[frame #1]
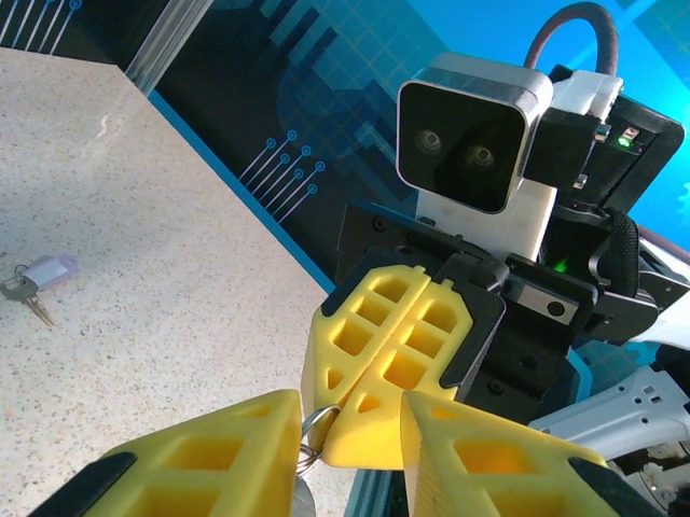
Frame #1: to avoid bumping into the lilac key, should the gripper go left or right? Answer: Right
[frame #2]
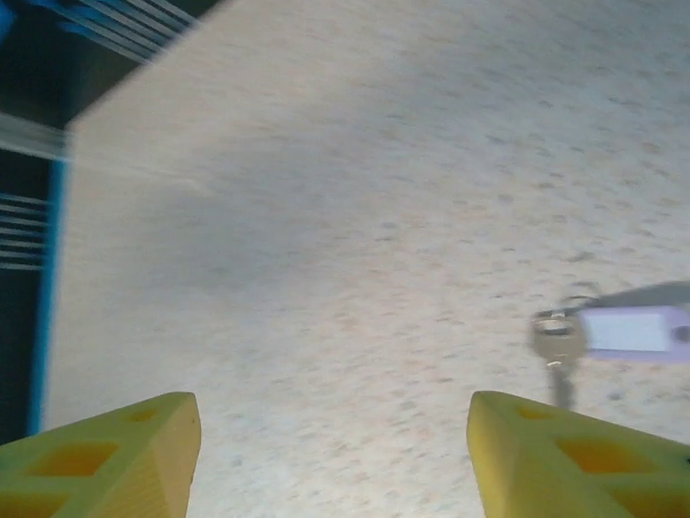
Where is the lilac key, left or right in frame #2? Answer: Right
